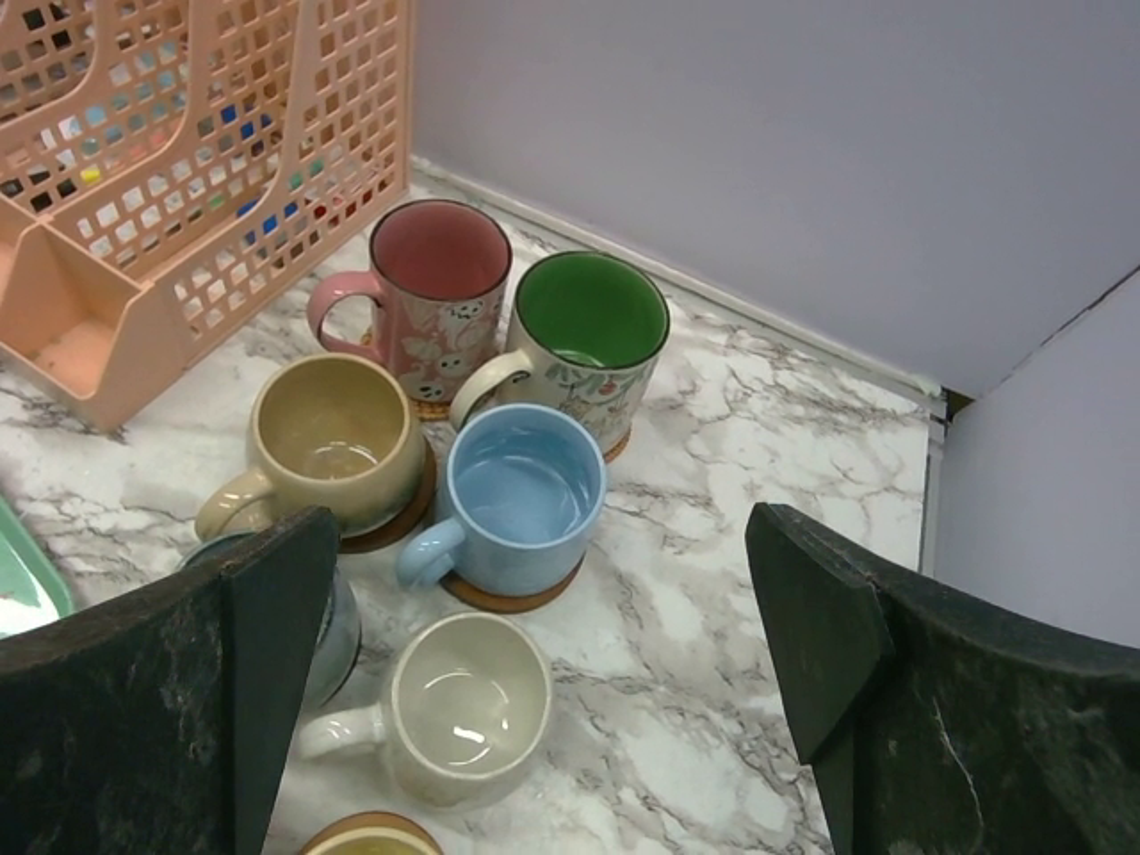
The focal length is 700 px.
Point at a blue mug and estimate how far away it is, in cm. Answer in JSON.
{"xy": [521, 497], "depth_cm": 47.8}
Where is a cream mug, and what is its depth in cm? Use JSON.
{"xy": [456, 720], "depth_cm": 40.3}
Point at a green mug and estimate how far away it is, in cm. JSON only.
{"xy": [588, 333], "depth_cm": 52.8}
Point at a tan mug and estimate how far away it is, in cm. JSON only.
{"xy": [333, 444], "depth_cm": 46.0}
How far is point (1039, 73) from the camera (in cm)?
43.8
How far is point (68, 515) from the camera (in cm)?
42.2
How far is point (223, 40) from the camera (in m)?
0.459
